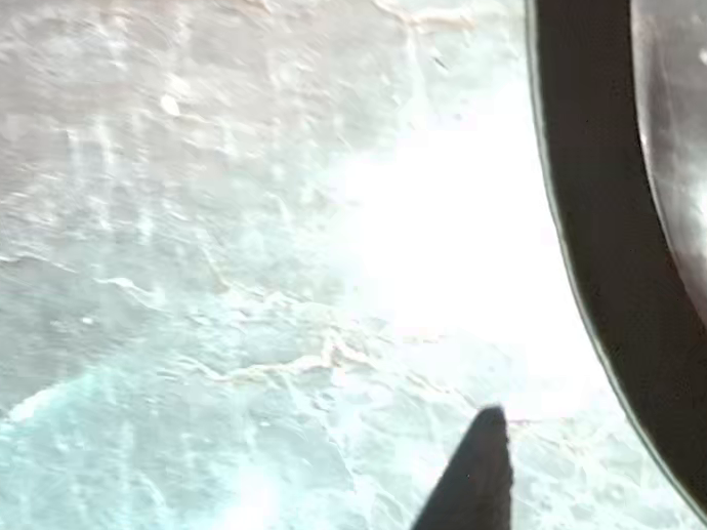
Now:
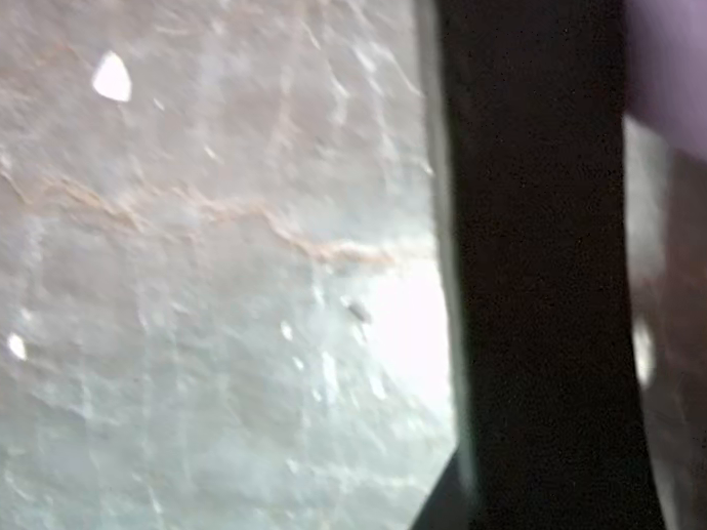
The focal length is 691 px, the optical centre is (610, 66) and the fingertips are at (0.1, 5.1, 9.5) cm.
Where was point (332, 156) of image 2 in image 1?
out of view
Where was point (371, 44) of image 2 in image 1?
out of view
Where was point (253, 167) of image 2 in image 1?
out of view
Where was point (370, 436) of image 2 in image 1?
[452, 150]
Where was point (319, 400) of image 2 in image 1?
[413, 126]
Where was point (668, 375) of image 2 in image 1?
[663, 89]
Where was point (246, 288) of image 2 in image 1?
[355, 49]
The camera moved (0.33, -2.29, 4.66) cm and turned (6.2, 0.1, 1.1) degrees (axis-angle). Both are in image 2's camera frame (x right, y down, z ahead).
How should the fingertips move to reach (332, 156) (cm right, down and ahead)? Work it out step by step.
Same point in image 1: out of view, so can't triangulate
Depth ≈ 12.5 cm
Right of the camera = (x - centre x) · depth / focal length = (332 - 610) · 12.5 / 691 = -5.0 cm
Down from the camera = (y - centre y) · depth / focal length = (156 - 66) · 12.5 / 691 = 1.6 cm
Offset = (right, down, depth) - fingertips = (-5.0, 1.6, 12.5) - (0.1, 5.1, 9.5) = (-5.1, -3.5, 3.0) cm
Between the fingers? no
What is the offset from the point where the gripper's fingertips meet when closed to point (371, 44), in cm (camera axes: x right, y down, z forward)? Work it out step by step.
Same point in image 1: out of view, so can't triangulate
Depth ≈ 12.1 cm
Right of the camera = (x - centre x) · depth / focal length = (371 - 610) · 12.1 / 691 = -4.2 cm
Down from the camera = (y - centre y) · depth / focal length = (44 - 66) · 12.1 / 691 = -0.4 cm
Offset = (right, down, depth) - fingertips = (-4.2, -0.4, 12.1) - (0.1, 5.1, 9.5) = (-4.3, -5.5, 2.6) cm
Between the fingers? no
